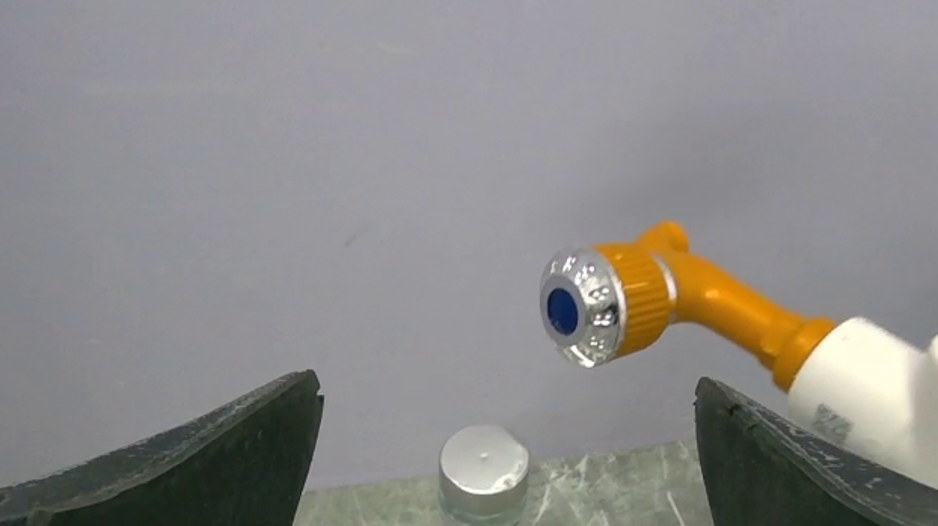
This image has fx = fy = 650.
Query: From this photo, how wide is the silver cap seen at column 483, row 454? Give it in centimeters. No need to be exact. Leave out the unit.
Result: 3
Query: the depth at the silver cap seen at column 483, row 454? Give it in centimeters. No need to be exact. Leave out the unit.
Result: 23
